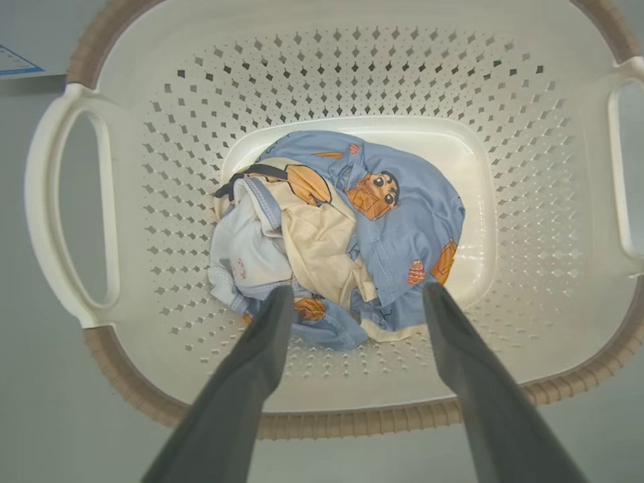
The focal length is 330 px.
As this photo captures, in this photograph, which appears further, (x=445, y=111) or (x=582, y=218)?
(x=445, y=111)

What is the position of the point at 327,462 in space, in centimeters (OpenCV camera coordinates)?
(0.5, 18.3, 27.4)

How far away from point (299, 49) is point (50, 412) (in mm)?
343

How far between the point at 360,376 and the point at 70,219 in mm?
268

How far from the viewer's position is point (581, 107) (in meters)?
0.167

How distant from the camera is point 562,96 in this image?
0.573 ft

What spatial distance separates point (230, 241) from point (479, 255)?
0.196 meters

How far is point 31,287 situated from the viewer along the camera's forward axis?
28.7 centimetres

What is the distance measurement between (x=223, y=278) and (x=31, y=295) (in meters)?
0.179

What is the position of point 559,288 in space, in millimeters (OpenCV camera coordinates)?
(145, 29, 187)

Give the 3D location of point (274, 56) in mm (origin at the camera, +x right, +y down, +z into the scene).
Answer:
(-28, -109, 193)

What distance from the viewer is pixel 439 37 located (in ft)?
0.579

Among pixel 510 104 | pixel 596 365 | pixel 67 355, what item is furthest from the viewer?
pixel 67 355

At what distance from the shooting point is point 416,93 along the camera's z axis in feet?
0.748

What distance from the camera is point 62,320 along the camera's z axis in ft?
0.939

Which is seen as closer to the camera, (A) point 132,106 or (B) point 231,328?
(A) point 132,106

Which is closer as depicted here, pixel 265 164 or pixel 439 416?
pixel 439 416

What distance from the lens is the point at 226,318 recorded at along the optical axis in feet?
0.783

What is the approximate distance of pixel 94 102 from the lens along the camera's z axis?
5.97 inches

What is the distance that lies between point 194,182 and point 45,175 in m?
0.100

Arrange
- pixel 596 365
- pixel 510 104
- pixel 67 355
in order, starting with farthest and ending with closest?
pixel 67 355 > pixel 510 104 > pixel 596 365

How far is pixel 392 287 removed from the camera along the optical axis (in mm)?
227

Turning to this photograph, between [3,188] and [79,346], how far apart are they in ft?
0.486
